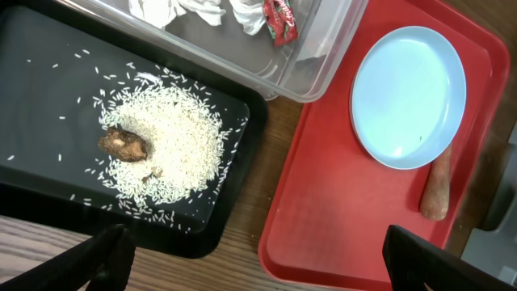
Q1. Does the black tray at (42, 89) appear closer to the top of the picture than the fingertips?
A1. Yep.

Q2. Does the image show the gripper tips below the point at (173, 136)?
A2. Yep.

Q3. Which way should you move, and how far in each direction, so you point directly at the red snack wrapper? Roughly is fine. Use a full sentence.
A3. The gripper is lined up with the red snack wrapper once it moves 0.02 m right and 0.07 m up.

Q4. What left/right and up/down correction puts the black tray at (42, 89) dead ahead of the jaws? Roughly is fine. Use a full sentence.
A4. To point right at the black tray, I need to shift 0.21 m left and 0.01 m up.

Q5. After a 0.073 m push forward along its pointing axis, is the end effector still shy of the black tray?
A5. yep

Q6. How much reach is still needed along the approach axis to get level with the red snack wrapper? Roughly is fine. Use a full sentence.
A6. The forward offset of the red snack wrapper from the gripper's fingertips along the approach axis is 0.22 m.

